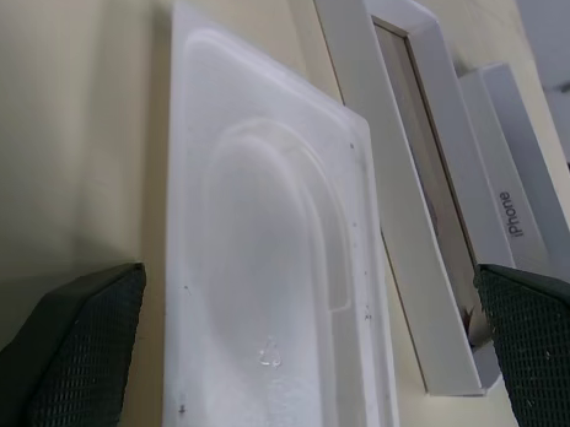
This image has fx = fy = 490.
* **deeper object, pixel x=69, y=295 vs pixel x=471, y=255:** Pixel x=471, y=255.
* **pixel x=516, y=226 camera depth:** 30.4 cm.
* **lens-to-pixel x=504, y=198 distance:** 30.3 cm.
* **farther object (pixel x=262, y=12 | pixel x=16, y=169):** Pixel x=262, y=12.
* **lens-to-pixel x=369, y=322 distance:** 15.9 cm.
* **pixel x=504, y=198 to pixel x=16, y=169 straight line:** 28.5 cm.
